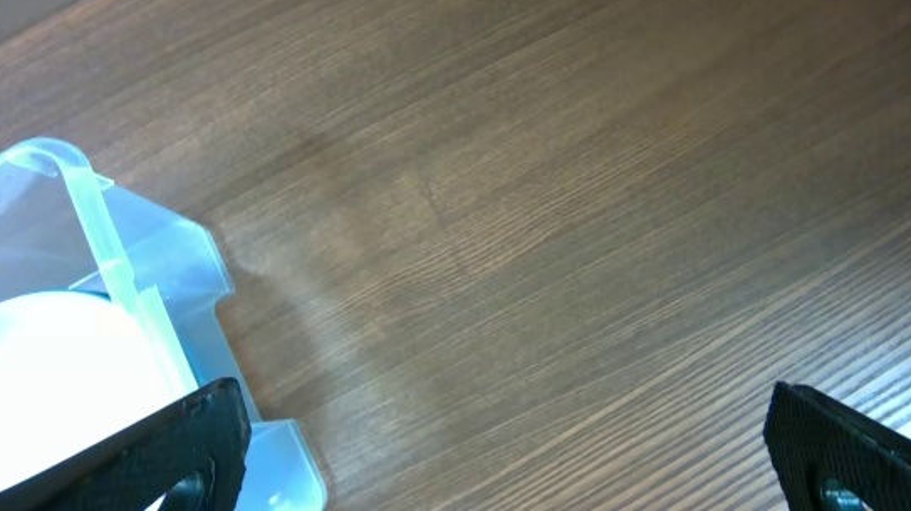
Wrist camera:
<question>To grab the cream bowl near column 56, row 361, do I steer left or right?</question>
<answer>left</answer>
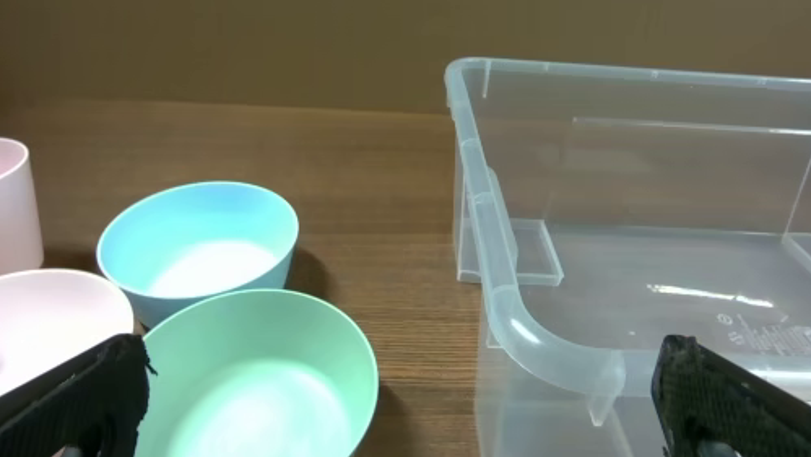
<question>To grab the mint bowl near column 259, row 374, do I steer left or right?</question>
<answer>left</answer>
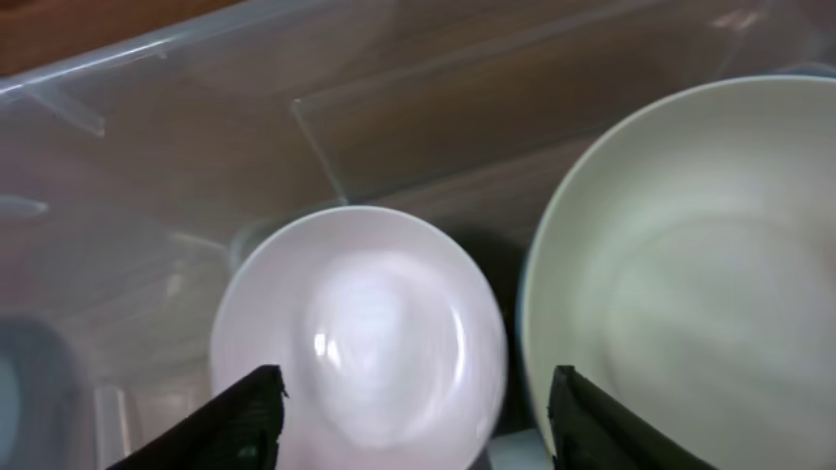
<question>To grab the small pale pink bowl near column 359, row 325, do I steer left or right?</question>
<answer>left</answer>
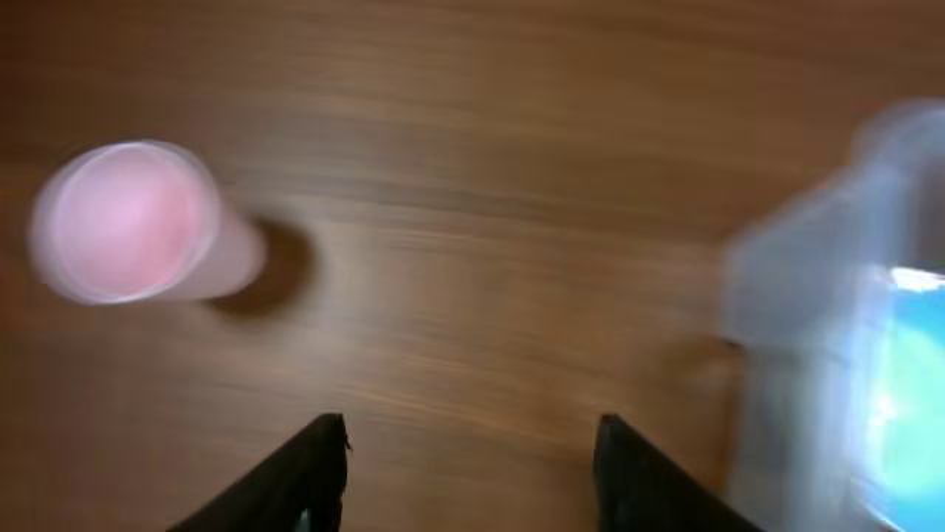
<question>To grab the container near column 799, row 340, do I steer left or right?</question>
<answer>right</answer>
